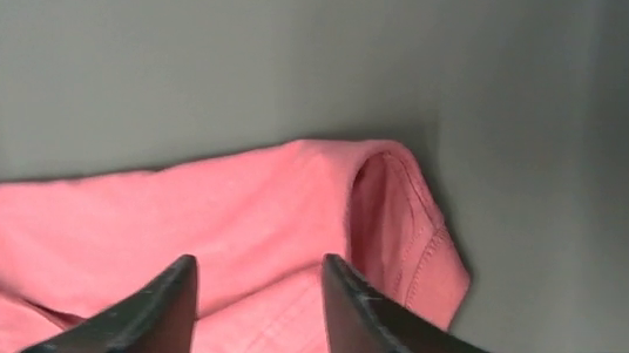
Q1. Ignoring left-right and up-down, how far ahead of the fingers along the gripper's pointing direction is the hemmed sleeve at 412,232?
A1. 34 mm

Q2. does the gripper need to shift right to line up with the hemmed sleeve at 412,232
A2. yep

